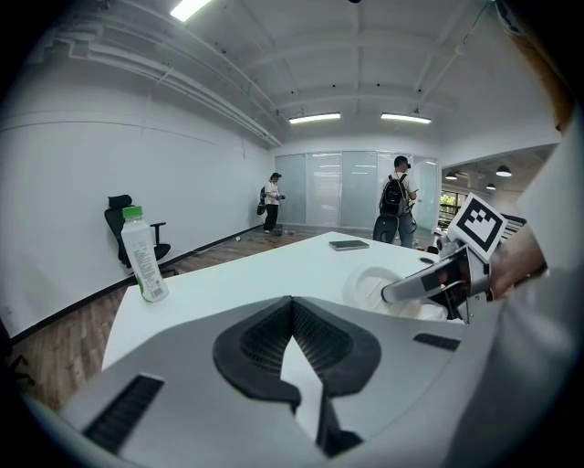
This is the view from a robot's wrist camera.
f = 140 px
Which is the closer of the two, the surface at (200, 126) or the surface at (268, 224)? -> The surface at (200, 126).
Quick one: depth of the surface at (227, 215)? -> 301 cm.
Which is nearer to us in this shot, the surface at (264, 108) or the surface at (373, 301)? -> The surface at (373, 301).
